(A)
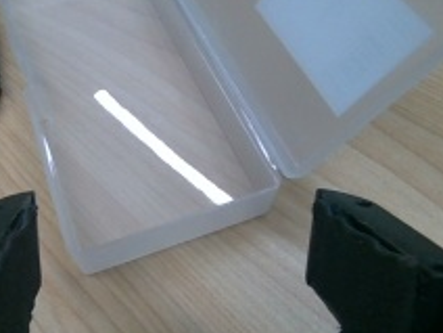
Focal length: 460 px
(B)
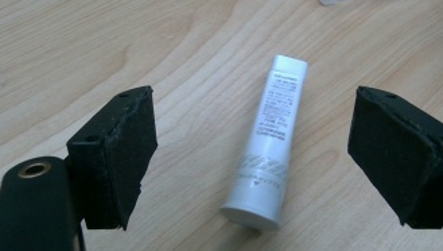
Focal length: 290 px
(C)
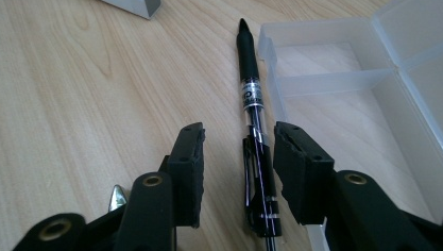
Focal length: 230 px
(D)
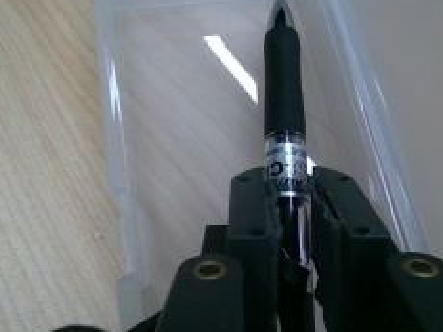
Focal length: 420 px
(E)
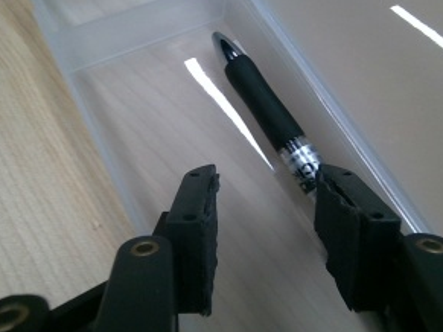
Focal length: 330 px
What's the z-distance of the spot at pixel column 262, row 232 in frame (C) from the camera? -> roughly 4.2 inches
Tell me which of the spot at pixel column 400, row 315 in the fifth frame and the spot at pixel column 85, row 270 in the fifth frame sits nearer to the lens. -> the spot at pixel column 400, row 315 in the fifth frame
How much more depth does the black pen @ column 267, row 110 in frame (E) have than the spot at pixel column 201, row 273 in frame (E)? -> roughly 1.2 inches
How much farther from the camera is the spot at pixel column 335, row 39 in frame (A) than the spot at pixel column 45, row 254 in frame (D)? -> 1.3 inches
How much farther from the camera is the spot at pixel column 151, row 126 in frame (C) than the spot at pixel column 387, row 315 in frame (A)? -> 2.2 inches
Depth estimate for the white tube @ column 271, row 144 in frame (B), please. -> roughly 5.1 inches
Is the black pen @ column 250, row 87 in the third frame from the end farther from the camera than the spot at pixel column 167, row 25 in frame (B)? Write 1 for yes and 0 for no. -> 0
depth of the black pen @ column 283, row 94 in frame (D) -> roughly 4.1 inches
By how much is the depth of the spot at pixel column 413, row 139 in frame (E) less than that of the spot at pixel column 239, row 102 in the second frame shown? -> 1.5 inches
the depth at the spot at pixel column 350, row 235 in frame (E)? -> roughly 2.7 inches
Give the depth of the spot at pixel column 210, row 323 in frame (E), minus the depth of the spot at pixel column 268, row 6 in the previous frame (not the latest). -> -2.0 inches
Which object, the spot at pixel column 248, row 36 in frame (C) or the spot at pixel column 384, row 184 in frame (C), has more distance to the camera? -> the spot at pixel column 248, row 36 in frame (C)
